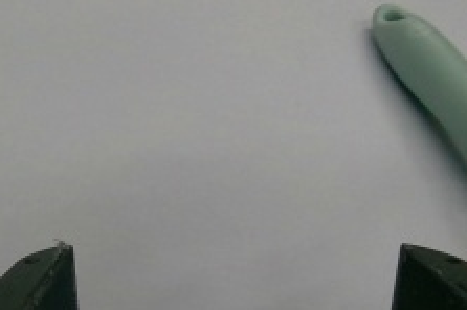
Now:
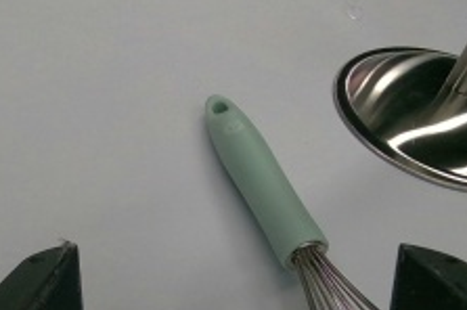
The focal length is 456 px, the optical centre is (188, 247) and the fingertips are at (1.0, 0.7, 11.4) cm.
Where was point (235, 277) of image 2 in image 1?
[421, 188]
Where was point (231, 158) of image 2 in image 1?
[410, 67]
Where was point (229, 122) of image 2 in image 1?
[406, 30]
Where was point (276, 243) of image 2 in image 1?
out of view
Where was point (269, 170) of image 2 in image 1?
[463, 75]
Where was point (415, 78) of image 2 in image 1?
out of view
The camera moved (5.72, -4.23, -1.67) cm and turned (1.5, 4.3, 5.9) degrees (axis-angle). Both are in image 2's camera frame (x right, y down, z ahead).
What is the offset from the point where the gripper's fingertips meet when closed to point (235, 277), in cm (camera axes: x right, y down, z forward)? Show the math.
Same point in image 1: (421, 188)
Lens distortion: small
Corrected for the turn = (421, 188) rotated by (-1.5, -4.3, -5.9) degrees = (372, 181)
Shift in x = 372 - 235 = 137 px
Pixels from centre = 372 - 188 = 184 px
Depth = (focal length * move right - pixels from centre * move ahead) / shift = (456 * 5.72 - 184 * (-1.67)) / 137 = (2608.32 - (-307.28)) / 137 = 2915.6 / 137 = 21.3 cm
Right of the camera = (x - centre x) * depth / focal length = (235 - 188) * 21.3 / 456 = 2.2 cm
Down from the camera = (y - centre y) * depth / focal length = (277 - 247) * 21.3 / 456 = 1.4 cm
Offset = (right, down, depth) - fingertips = (2.2, 1.4, 21.3) - (1.0, 0.7, 11.4) = (1.2, 0.7, 9.9) cm
Between the fingers? no
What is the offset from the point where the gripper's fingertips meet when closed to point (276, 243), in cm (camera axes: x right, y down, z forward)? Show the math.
Same point in image 1: out of view, so can't triangulate
Depth by eye ≈ 20.2 cm
Right of the camera = (x - centre x) * depth / focal length = (276 - 188) * 20.2 / 456 = 3.9 cm
Down from the camera = (y - centre y) * depth / focal length = (243 - 247) * 20.2 / 456 = -0.2 cm
Offset = (right, down, depth) - fingertips = (3.9, -0.2, 20.2) - (1.0, 0.7, 11.4) = (2.9, -0.9, 8.8) cm
Between the fingers? no
